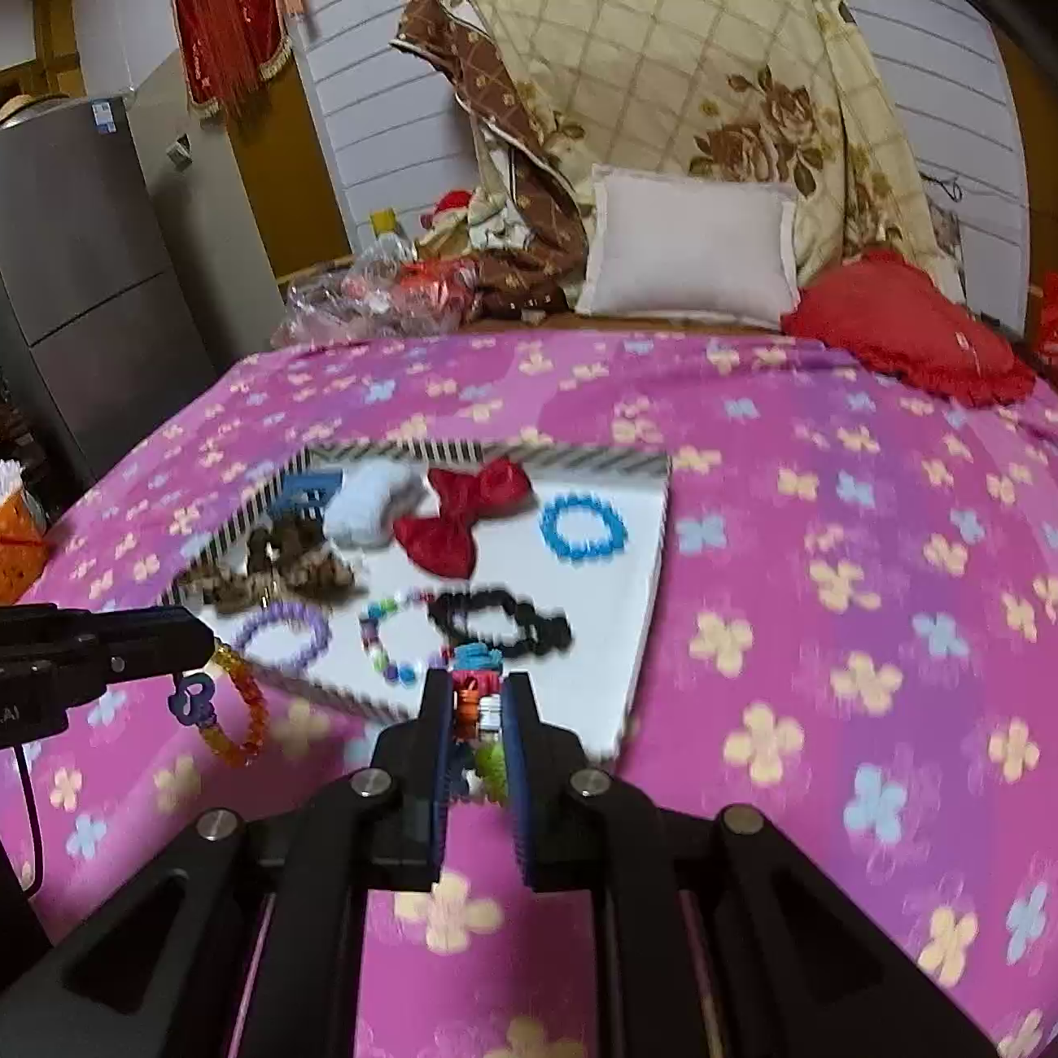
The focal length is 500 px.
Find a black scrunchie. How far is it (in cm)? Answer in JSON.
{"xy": [543, 633], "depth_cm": 26.0}
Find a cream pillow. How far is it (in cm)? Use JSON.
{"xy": [684, 247], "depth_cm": 69.2}
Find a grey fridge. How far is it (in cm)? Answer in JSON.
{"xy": [91, 336], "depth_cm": 97.9}
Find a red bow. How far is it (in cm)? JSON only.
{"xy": [439, 545], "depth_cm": 33.4}
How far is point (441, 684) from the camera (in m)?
0.111
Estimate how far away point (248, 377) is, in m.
0.798
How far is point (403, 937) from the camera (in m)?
0.166
